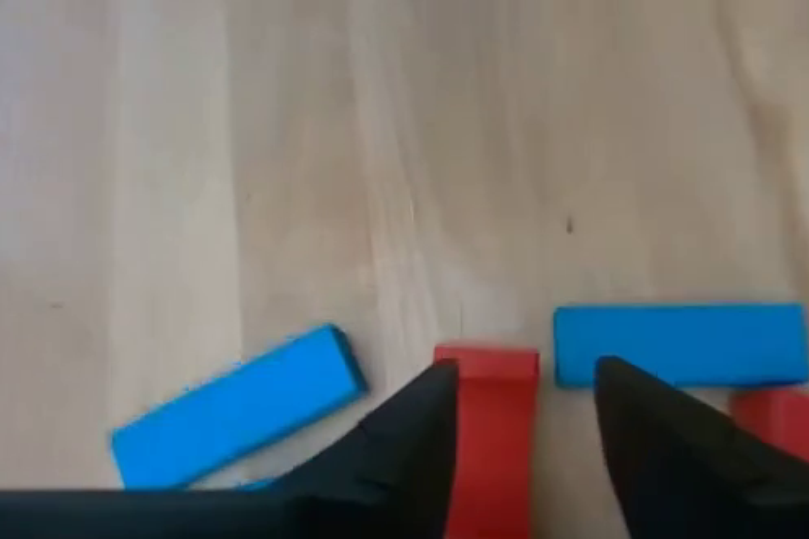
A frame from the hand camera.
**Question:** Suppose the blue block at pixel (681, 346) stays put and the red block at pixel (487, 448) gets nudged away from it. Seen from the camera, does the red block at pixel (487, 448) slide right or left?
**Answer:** Left.

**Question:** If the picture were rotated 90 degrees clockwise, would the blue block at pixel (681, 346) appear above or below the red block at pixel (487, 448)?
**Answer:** Below.

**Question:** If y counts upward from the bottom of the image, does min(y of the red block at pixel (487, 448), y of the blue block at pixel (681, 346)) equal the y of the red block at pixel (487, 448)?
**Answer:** Yes.

